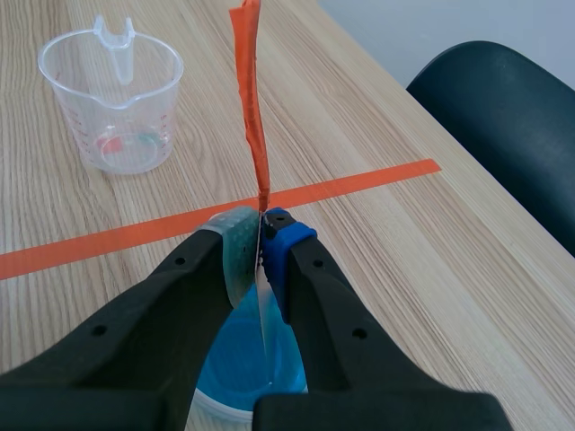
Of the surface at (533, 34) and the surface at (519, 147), the surface at (533, 34) is higher.
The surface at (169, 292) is 17.0 cm above the table.
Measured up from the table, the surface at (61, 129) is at 0.0 cm.
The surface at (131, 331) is 17.7 cm above the table.
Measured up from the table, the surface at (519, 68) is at 7.2 cm.
